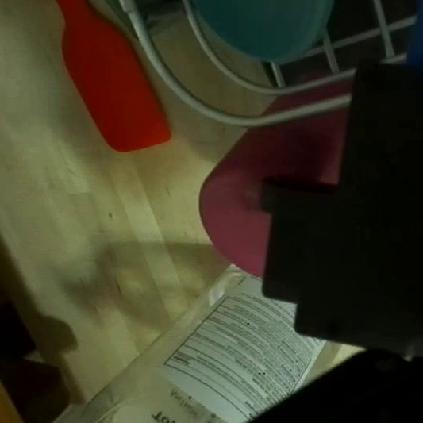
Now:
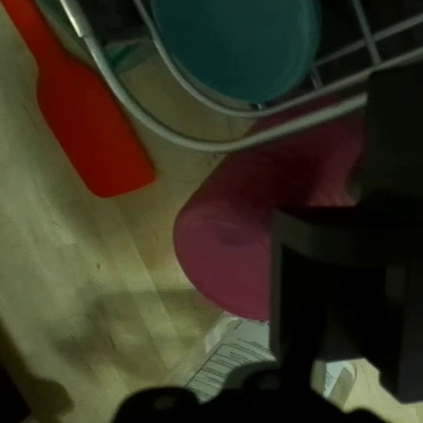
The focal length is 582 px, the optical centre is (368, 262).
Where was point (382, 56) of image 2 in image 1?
[394, 48]
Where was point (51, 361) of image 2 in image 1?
[58, 301]
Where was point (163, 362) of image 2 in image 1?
[166, 309]
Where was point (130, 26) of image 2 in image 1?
[166, 1]
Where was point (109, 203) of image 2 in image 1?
[124, 157]
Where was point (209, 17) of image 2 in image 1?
[240, 0]
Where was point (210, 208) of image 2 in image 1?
[233, 176]
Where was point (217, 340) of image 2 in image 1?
[221, 293]
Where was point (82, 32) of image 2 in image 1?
[127, 7]
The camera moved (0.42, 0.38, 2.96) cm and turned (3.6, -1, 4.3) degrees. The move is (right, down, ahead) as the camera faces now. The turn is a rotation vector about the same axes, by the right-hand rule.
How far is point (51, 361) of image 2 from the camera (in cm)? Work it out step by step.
Same point in image 1: (58, 301)
Lens distortion: small
Without the rotation = (58, 301) rotated by (-3.6, 1, -4.3) degrees = (74, 360)
Parallax in x = 74 - 51 = 23 px
Pixels from centre = 74 - 368 = -294 px
Depth = (focal length * move right - pixels from centre * move ahead) / parallax = (582 * 0.42 - (-294) * 2.96) / 23 = (244.44 - (-870.24)) / 23 = 1114.68 / 23 = 48.5 cm
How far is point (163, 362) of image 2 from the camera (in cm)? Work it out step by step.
Same point in image 1: (166, 309)
Lens distortion: small
Without the rotation = (166, 309) rotated by (-3.6, 1, -4.3) degrees = (181, 360)
Parallax in x = 181 - 163 = 18 px
Pixels from centre = 181 - 368 = -187 px
Depth = (focal length * move right - pixels from centre * move ahead) / parallax = (582 * 0.42 - (-187) * 2.96) / 18 = (244.44 - (-553.52)) / 18 = 797.96 / 18 = 44.3 cm
